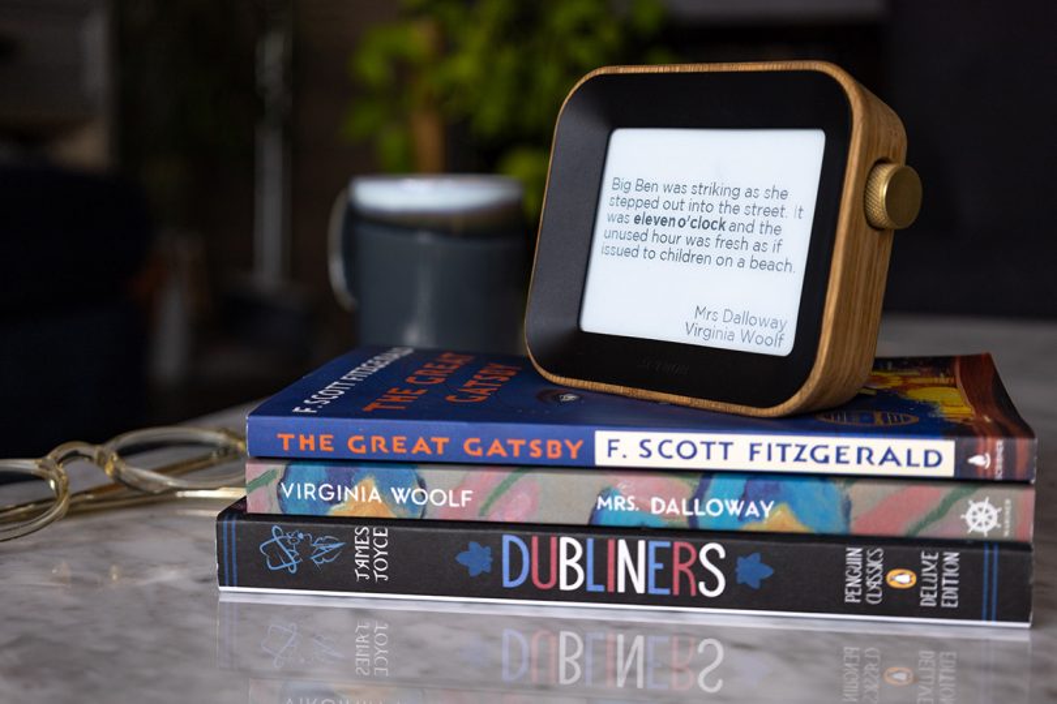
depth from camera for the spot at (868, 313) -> 46.0 centimetres.
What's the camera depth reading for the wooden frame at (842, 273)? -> 44.6 centimetres.
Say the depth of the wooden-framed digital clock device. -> 48.1 centimetres.
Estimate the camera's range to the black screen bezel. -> 51.4 centimetres.
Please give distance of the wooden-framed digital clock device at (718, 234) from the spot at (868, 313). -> 4.8 centimetres.
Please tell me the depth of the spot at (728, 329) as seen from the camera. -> 47.3 centimetres.
